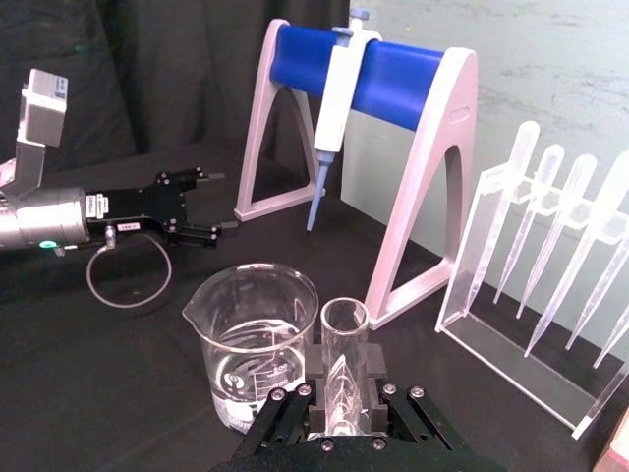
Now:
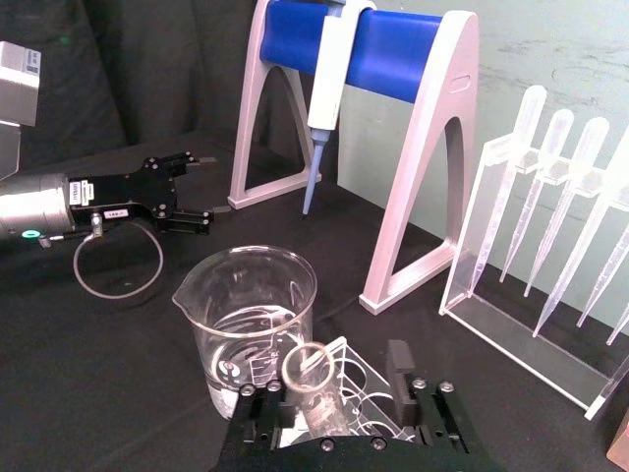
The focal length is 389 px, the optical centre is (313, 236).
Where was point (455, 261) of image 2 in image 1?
[452, 279]
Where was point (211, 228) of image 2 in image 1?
[219, 242]
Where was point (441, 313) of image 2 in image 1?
[437, 330]
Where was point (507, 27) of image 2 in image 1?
[509, 52]
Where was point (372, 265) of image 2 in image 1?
[372, 281]
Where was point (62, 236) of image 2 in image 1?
[76, 246]
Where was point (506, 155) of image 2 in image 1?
[501, 184]
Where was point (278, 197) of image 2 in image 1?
[283, 210]
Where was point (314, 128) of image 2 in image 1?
[319, 150]
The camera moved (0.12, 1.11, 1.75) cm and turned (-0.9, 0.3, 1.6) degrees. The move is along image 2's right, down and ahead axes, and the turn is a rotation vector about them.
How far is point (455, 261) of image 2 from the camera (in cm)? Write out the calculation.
Match in image 1: (452, 279)
Lens distortion: small
Without the rotation = (452, 279) rotated by (0.9, -0.3, -1.6) degrees = (451, 269)
Shift in y = 269 - 261 = 8 px, too small to triangulate
Estimated depth ≈ 37.2 cm
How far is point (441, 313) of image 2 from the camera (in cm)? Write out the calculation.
Match in image 1: (437, 330)
Lens distortion: small
Without the rotation = (437, 330) rotated by (0.9, -0.3, -1.6) degrees = (437, 320)
Shift in y = 320 - 313 = 7 px, too small to triangulate
Estimated depth ≈ 41.0 cm
